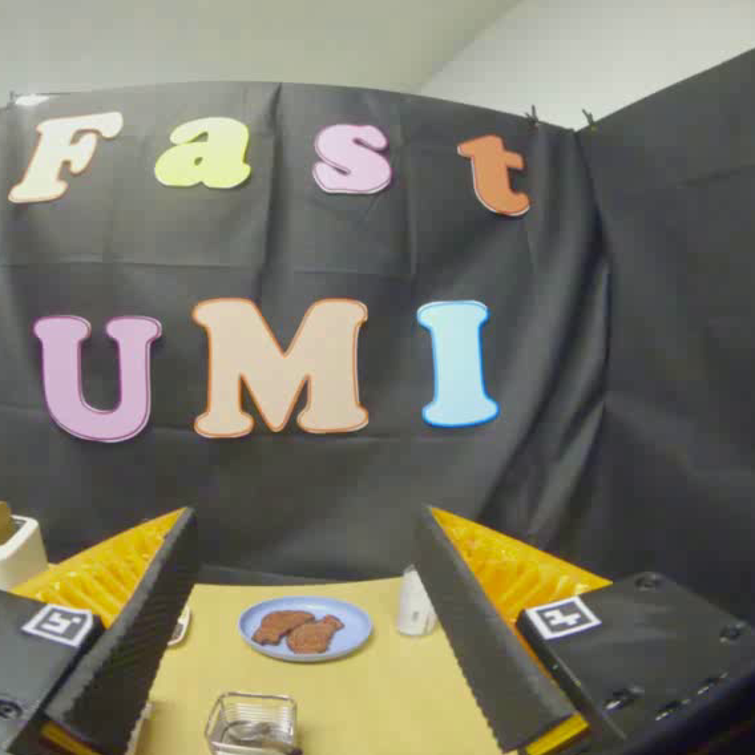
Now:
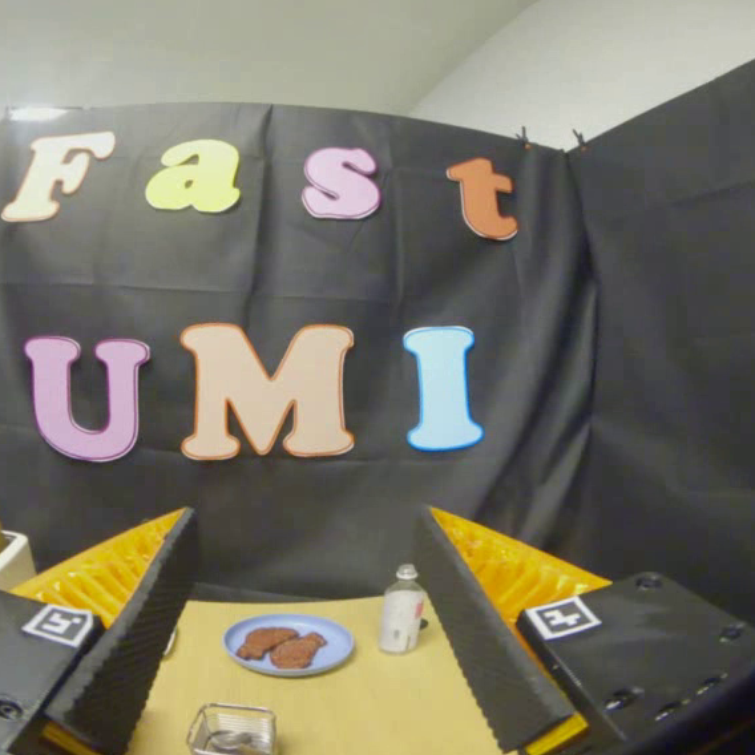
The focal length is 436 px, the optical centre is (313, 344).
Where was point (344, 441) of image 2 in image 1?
[359, 418]
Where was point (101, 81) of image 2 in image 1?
[105, 66]
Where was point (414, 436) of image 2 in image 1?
[429, 412]
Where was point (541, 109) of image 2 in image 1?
[551, 88]
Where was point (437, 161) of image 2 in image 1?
[449, 138]
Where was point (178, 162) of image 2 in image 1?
[187, 140]
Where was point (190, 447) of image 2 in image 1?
[203, 424]
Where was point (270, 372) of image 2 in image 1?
[283, 348]
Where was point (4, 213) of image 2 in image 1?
[11, 194]
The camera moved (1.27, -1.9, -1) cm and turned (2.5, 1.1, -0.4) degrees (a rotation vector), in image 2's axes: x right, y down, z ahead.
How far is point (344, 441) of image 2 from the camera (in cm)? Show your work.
In image 1: (359, 418)
Lens distortion: too large to triangulate
Estimated depth ≈ 87.1 cm
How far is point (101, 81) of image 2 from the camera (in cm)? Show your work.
In image 1: (105, 66)
Lens distortion: too large to triangulate
Estimated depth ≈ 192.0 cm
